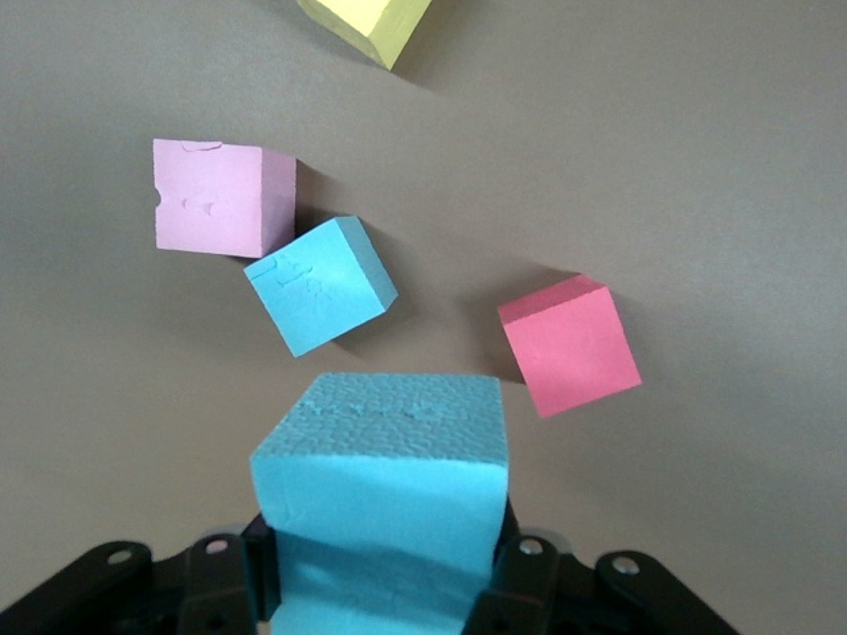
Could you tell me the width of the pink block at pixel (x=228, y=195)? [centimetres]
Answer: The pink block at pixel (x=228, y=195): about 7.6 centimetres.
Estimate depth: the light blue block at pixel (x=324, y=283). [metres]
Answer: That's 0.287 metres.
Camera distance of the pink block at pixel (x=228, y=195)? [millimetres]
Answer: Approximately 279 millimetres.
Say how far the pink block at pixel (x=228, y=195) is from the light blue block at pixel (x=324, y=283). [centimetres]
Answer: Around 7.1 centimetres, point to point.
